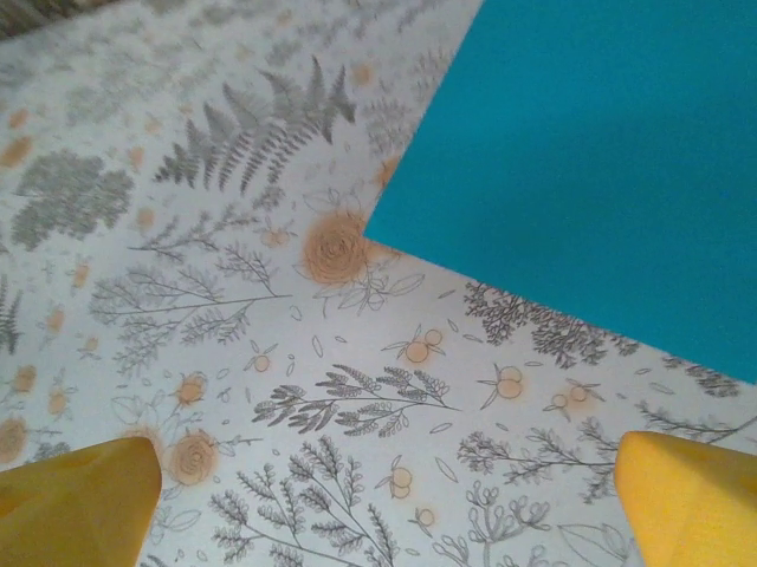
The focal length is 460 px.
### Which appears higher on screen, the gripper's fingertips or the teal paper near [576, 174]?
the teal paper near [576, 174]

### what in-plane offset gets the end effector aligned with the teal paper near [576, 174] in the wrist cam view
right: 4.0 inches, then up: 0.9 inches

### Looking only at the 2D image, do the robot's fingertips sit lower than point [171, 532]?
no

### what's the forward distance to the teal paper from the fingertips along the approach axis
6.6 inches

